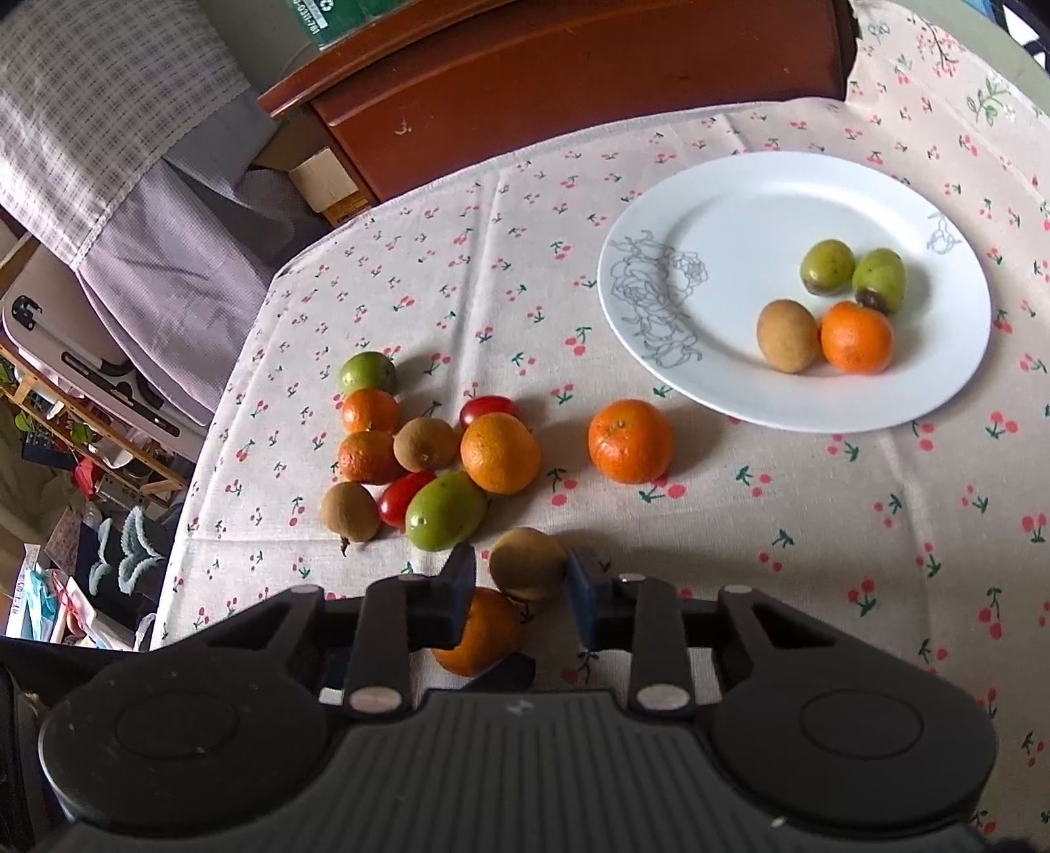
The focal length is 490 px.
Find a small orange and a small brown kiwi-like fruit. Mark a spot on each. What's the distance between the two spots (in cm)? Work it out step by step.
Small orange: at (629, 436), depth ≈ 17.2 cm
Small brown kiwi-like fruit: at (789, 342), depth ≈ 16.5 cm
Gap in the image plane ≈ 7.4 cm
Depth gap = 17.2 − 16.5 = 0.7 cm
Distance = √(gap in the image plane² + depth gap²) = √(7.4² + 0.7²) = 7.4 cm
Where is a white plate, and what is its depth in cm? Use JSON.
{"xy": [690, 264], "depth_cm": 22.9}
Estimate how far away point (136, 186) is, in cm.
39.1
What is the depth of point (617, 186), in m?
0.293
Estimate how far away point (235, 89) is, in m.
0.456
